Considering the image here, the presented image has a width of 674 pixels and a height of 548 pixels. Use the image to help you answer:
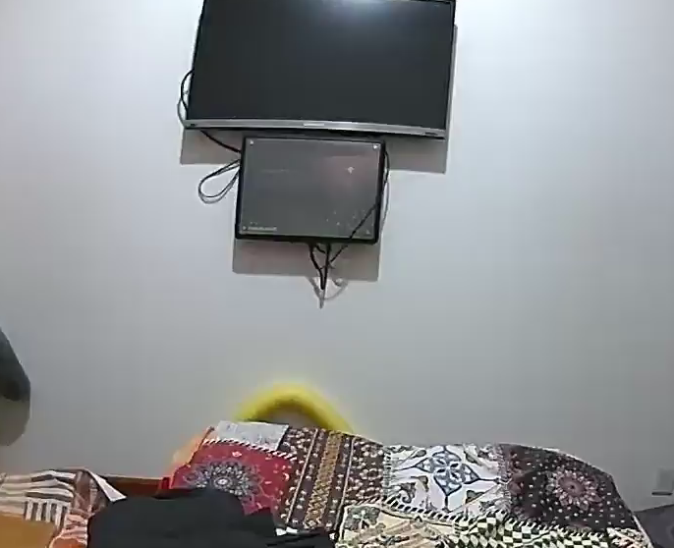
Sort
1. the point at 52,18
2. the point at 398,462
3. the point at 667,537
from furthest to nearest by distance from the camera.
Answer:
the point at 52,18 → the point at 667,537 → the point at 398,462

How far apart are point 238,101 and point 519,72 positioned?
2.705 feet

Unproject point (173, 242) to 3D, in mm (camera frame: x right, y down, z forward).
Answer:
(-484, -108, 1753)

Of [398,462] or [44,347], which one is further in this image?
[44,347]

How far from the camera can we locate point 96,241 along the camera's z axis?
175.8 centimetres

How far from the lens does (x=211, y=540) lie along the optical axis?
55.8 centimetres

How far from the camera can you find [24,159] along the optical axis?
1.755 m

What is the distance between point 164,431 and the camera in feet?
5.807

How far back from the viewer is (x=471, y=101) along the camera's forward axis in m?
1.725

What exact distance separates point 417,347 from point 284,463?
0.895 m

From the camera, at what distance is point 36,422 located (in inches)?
69.88

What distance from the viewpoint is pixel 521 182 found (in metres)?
1.727

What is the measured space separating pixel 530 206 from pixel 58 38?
160.4 cm

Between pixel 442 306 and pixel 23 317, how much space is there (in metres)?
1.324

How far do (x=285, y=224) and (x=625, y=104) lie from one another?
3.634 ft

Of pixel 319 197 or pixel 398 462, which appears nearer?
pixel 398 462

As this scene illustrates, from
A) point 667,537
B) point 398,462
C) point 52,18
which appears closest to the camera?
point 398,462

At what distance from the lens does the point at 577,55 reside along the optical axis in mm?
1713

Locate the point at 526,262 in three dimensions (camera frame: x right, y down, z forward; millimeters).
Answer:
(555, -44, 1733)

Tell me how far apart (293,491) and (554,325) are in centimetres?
115.2

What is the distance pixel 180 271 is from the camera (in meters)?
1.757

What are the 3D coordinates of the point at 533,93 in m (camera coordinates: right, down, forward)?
(0.566, -0.570, 1.720)
